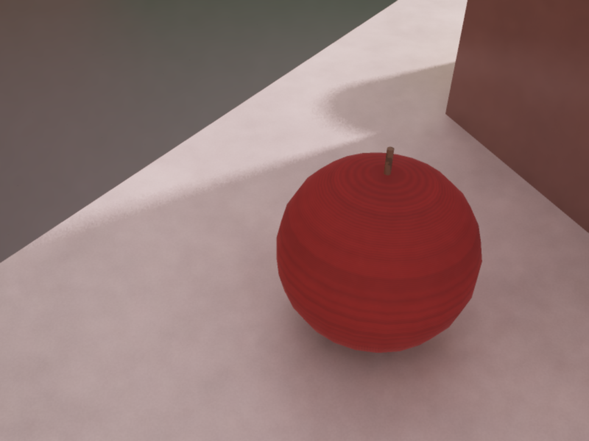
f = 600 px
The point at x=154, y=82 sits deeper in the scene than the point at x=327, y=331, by two hundred twenty-three centimetres.
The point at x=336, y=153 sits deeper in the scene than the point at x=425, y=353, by twelve centimetres.
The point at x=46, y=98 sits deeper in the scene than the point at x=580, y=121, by two hundred three centimetres.
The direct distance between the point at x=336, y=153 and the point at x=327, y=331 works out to seventeen centimetres.
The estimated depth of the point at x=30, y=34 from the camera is two hundred eighty-three centimetres.
